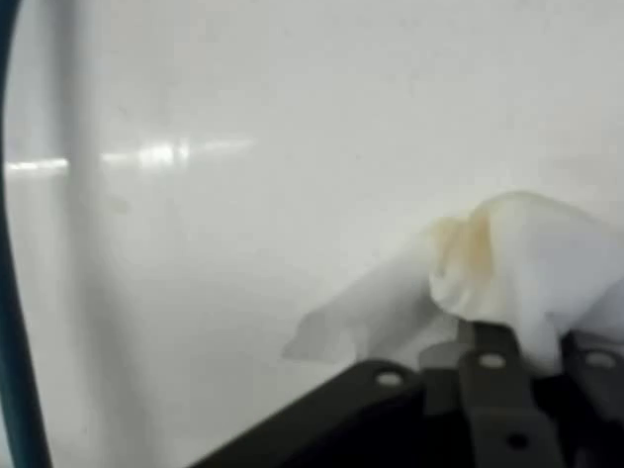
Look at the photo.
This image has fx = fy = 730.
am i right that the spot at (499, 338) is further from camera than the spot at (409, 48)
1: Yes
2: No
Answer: 2
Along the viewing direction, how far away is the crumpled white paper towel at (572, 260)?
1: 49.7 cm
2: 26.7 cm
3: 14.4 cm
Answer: 3
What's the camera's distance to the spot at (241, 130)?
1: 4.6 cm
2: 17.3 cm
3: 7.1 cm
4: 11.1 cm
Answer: 2
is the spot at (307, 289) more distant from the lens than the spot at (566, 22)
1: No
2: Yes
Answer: 2
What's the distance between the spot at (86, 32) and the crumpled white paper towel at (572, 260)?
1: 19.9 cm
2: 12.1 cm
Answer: 2
